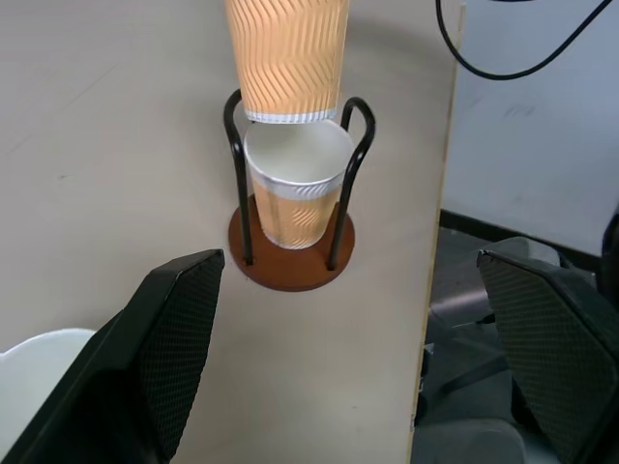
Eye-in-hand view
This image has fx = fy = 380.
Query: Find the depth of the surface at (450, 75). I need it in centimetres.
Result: The distance between the lens and the surface at (450, 75) is 47.8 centimetres.
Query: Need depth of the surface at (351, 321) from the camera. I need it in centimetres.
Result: The surface at (351, 321) appears at a camera distance of 28.6 centimetres.
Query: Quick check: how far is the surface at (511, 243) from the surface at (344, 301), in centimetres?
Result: The 3D distance between the surface at (511, 243) and the surface at (344, 301) comes to 28.0 centimetres.
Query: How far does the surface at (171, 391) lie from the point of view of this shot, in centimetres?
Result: The camera is separated from the surface at (171, 391) by 7.0 centimetres.
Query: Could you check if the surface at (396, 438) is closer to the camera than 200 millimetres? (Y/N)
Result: N.
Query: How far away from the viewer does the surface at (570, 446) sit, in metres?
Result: The distance between the lens and the surface at (570, 446) is 0.068 metres.
